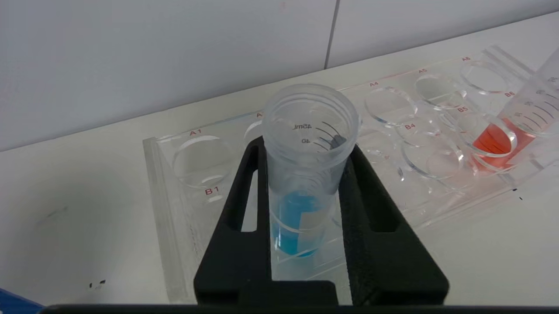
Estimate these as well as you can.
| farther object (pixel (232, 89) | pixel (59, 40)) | pixel (232, 89) |
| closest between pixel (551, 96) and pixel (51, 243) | pixel (551, 96) |
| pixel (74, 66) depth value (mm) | 207 |
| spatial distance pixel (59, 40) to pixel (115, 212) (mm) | 128 |
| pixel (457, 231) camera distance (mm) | 205 |
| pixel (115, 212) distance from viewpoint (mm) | 217 |
